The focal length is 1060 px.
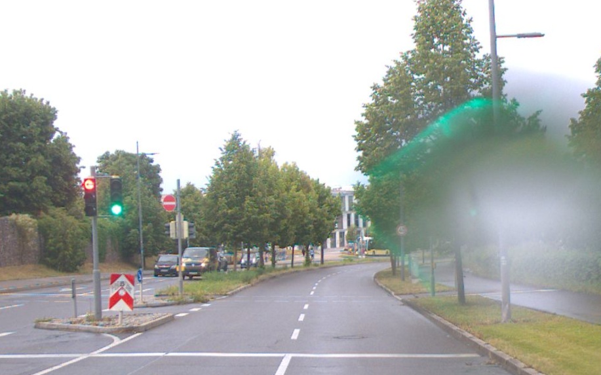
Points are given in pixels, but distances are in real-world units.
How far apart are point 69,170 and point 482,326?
62.9 meters

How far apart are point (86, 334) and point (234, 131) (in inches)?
1652

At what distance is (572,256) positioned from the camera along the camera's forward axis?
127 ft

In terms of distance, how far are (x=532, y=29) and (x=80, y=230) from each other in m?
53.9

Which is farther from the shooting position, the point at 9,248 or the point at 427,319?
the point at 9,248

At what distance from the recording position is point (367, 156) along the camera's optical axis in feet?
100

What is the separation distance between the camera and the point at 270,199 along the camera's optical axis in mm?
60486

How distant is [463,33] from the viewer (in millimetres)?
30501

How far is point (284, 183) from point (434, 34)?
43842mm

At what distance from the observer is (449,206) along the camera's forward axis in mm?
29077

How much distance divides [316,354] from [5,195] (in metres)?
63.7

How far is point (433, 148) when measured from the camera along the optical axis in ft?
109

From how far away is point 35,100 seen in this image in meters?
79.3

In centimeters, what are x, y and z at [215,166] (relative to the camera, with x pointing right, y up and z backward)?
(-488, 113, -6187)

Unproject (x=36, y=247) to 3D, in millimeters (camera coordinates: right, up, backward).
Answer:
(-17363, -3816, -71644)

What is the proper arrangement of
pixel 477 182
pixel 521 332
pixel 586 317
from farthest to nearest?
1. pixel 477 182
2. pixel 586 317
3. pixel 521 332

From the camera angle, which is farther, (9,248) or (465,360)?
(9,248)

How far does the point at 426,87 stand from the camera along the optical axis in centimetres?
3200

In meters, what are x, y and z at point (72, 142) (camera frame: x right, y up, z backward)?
(-16.86, 3.08, -80.97)

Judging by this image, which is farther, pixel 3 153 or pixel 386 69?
pixel 3 153

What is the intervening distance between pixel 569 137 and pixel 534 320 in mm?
26294

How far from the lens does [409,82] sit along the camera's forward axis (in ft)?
97.8

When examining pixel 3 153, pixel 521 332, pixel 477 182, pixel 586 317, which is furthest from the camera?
pixel 3 153
